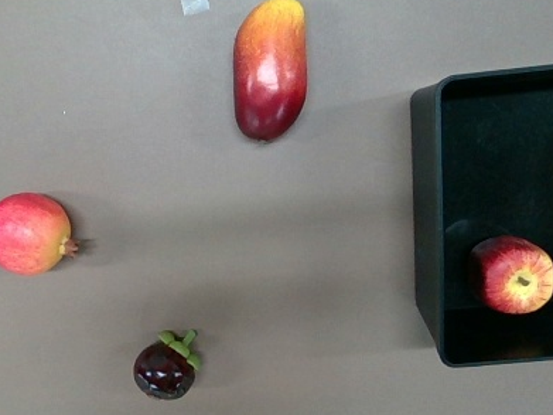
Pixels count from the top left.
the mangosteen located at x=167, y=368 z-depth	51.5 cm.
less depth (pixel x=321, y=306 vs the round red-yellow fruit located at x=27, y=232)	The round red-yellow fruit located at x=27, y=232.
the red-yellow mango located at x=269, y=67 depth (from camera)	46.0 cm.
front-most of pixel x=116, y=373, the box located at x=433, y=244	The box located at x=433, y=244.
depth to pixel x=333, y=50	51.5 cm.
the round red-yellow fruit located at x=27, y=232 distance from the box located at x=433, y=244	35.2 cm.
